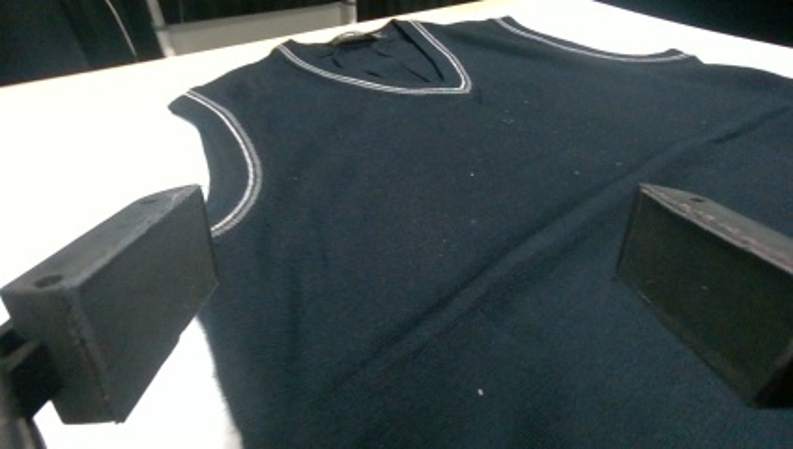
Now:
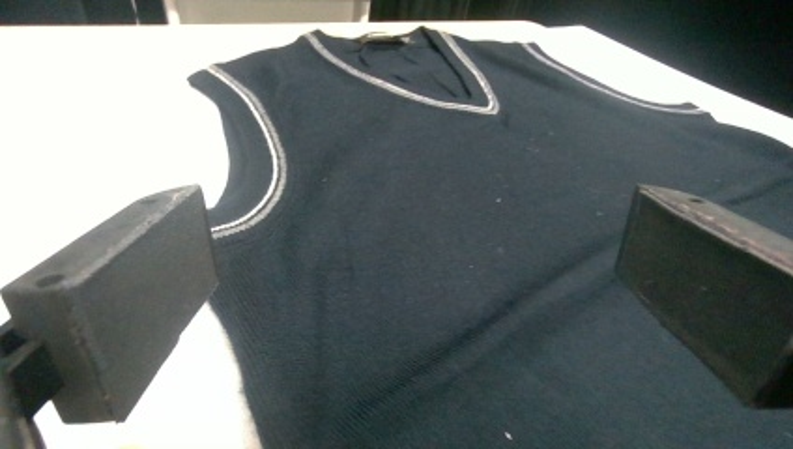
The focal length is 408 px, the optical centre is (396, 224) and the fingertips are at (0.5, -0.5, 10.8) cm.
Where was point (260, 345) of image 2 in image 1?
[231, 332]
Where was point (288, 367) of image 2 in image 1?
[260, 351]
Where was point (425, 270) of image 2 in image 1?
[398, 250]
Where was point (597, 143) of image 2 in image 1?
[574, 104]
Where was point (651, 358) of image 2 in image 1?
[627, 304]
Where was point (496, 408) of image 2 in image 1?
[468, 368]
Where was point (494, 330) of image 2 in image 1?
[463, 295]
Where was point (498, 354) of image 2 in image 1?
[468, 317]
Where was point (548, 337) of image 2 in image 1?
[520, 296]
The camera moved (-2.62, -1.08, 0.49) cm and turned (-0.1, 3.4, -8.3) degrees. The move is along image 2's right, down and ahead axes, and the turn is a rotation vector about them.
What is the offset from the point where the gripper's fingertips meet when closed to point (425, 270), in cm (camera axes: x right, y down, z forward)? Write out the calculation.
Match in image 1: (398, 250)
Lens distortion: small
With the camera's turn undone = (398, 250) rotated by (0.1, -3.4, 8.3) degrees = (370, 248)
Disparity in x = 370 - 425 = -55 px
Pixels from centre = 370 - 396 = -26 px
Depth = (focal length × move right - pixels from centre × move ahead) / disparity = (408 × (-2.62) - (-26) × 0.49) / (-55) = (-1068.96 - (-12.74)) / (-55) = -1056.22 / (-55) = 19.2 cm
Right of the camera = (x - centre x) × depth / focal length = (425 - 396) × 19.2 / 408 = 1.4 cm
Down from the camera = (y - centre y) × depth / focal length = (270 - 224) × 19.2 / 408 = 2.2 cm
From the fingertips = (right, down, depth) - fingertips = (1.4, 2.2, 19.2) - (0.5, -0.5, 10.8) = (0.9, 2.7, 8.4) cm
Is that point where the fingertips would close? no
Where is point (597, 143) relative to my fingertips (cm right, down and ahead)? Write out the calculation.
Match in image 1: (574, 104)
Lens distortion: small
With the camera's turn undone = (574, 104) rotated by (0.1, -3.4, 8.3) degrees = (561, 131)
Disparity in x = 561 - 597 = -36 px
Pixels from centre = 561 - 396 = 165 px
Depth = (focal length × move right - pixels from centre × move ahead) / disparity = (408 × (-2.62) - 165 × 0.49) / (-36) = (-1068.96 - 80.85) / (-36) = -1149.81 / (-36) = 31.9 cm
Right of the camera ≈ 15.8 cm
Down from the camera ≈ -6.5 cm
From the fingertips = (right, down, depth) - fingertips = (15.8, -6.5, 31.9) - (0.5, -0.5, 10.8) = (15.3, -6.0, 21.1) cm
Is that point where the fingertips would close? no
